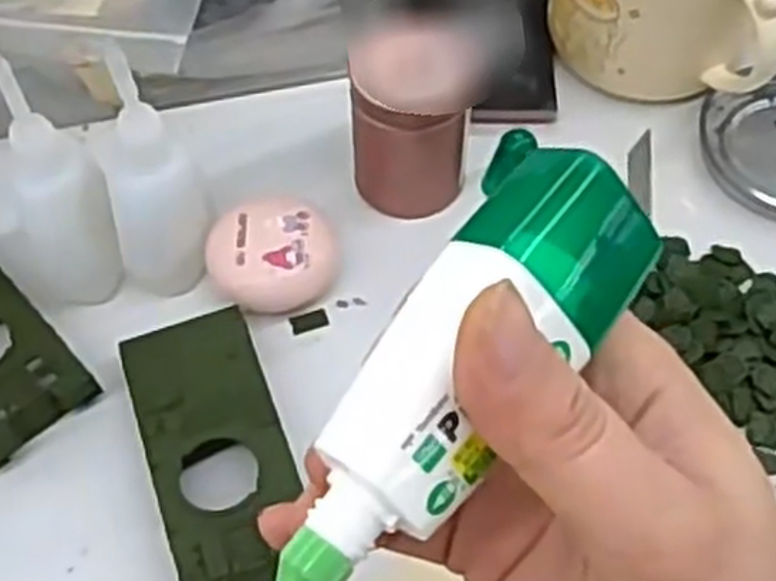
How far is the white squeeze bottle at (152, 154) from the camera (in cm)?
36.4
